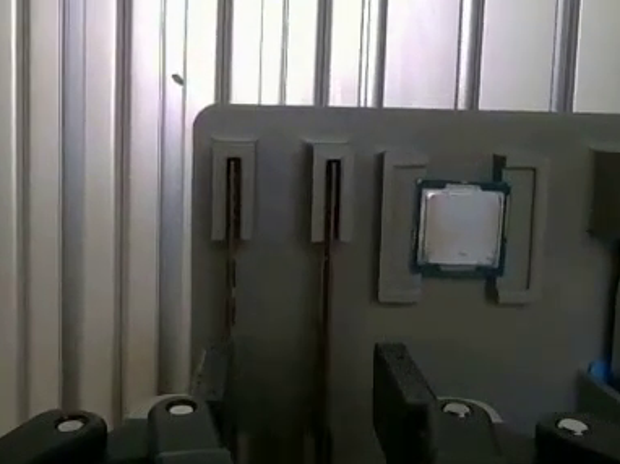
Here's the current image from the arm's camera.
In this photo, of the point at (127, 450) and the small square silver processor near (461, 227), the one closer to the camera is the point at (127, 450).
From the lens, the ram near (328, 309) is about 26.0cm away.
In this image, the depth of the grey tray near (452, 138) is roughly 25.5cm.
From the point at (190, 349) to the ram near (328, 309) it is 5.8cm.
